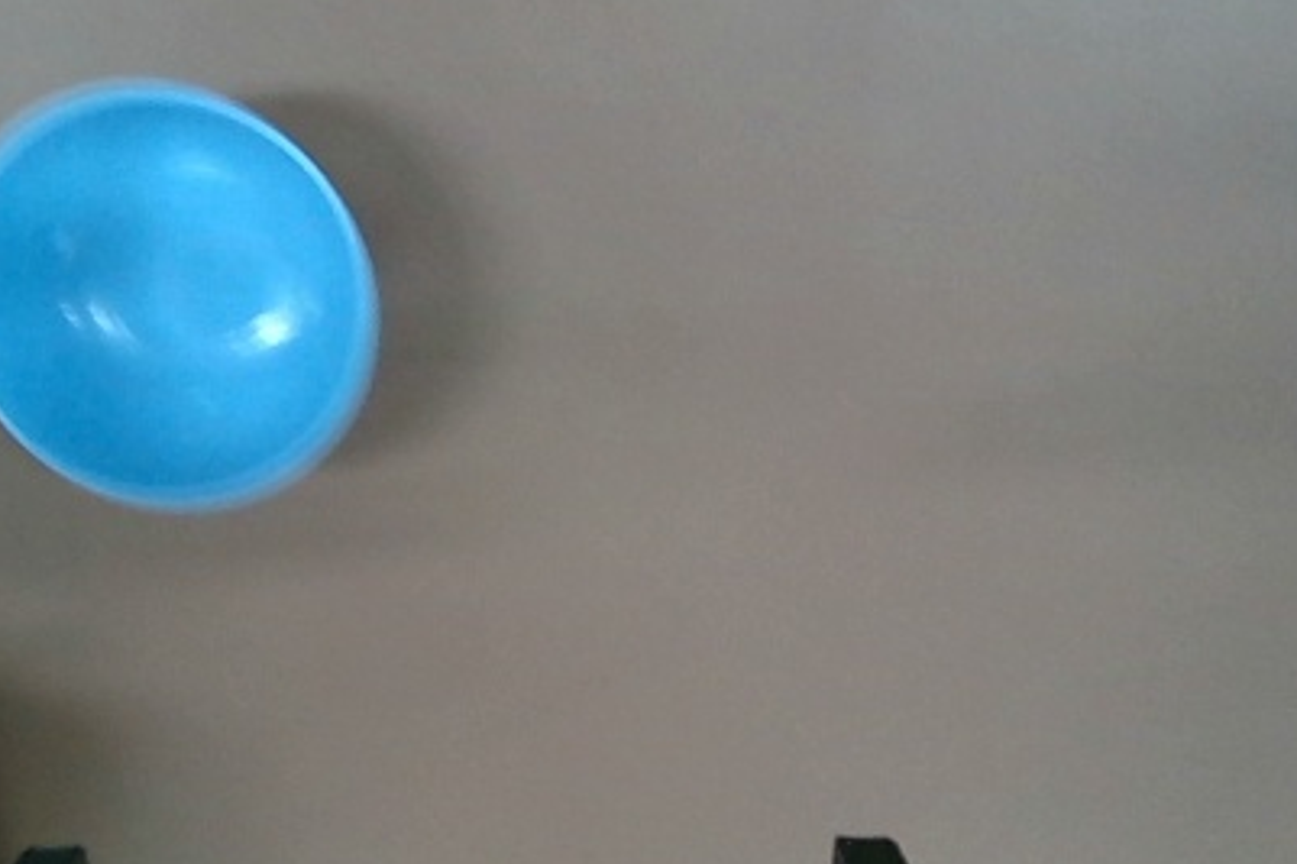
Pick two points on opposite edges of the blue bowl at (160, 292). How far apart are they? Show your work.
Physical size ≈ 13.0 cm
Edges: (16, 440), (302, 154)
Size in the image = sqrt((302 - 16)^2 + (440 - 154)^2) = 404 px
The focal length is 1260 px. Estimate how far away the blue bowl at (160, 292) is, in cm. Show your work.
Depth = focal length * physical size / size in the image = 1260 * 13.0 / 404 = 40.5 cm
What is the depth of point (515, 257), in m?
0.445
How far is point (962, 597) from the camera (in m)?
0.479
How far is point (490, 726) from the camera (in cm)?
49.6
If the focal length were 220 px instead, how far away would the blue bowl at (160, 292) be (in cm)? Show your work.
Depth = focal length * physical size / size in the image = 220 * 13.0 / 404 = 7.1 cm
